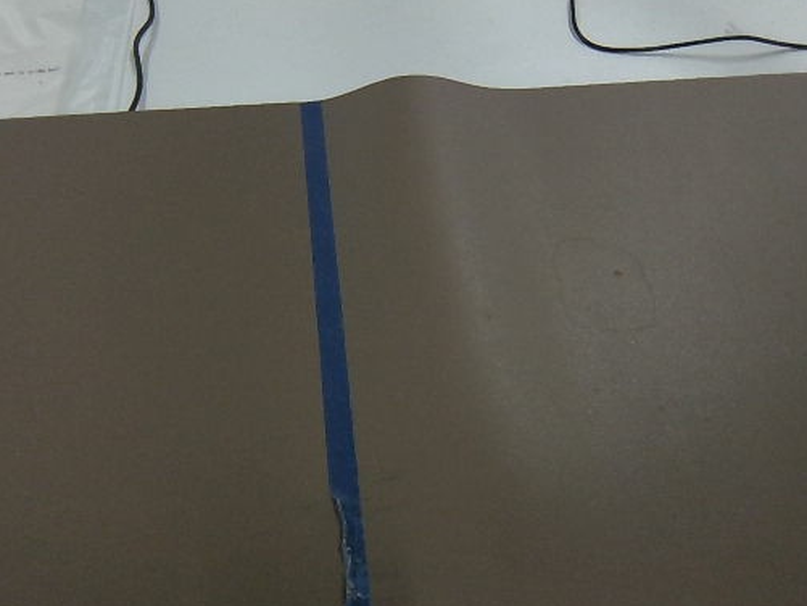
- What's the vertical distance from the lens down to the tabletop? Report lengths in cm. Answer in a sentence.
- The camera is at 24.7 centimeters.
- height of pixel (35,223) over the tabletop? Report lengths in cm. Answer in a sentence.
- It's 0.0 centimeters up.
